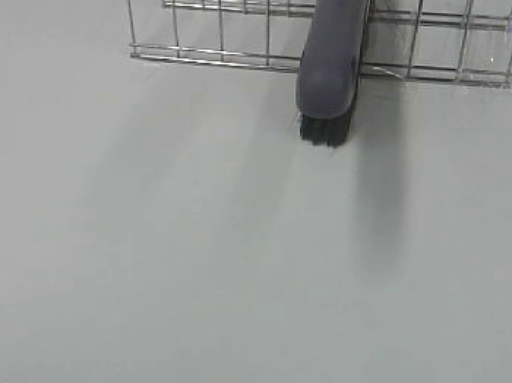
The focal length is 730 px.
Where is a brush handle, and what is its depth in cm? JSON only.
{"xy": [326, 86], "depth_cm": 34.3}
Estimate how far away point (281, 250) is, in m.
0.459
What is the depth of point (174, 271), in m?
0.451
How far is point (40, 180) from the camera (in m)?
0.509
